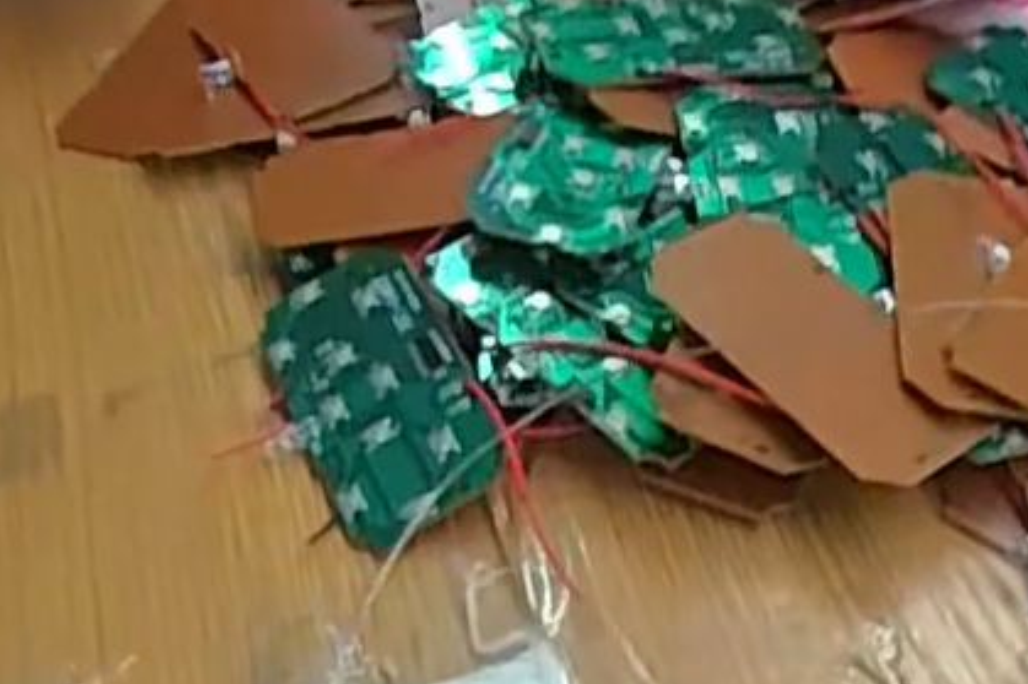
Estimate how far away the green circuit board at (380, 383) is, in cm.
33.6
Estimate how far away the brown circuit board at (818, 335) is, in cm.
31.9
